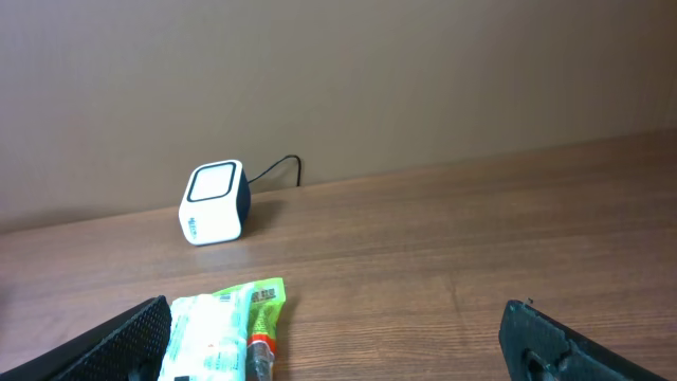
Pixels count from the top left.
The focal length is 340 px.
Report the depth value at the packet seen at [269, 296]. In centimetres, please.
34.7
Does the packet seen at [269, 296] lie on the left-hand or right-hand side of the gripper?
left
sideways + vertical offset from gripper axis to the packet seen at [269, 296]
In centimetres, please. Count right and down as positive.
[-6.8, 17.2]
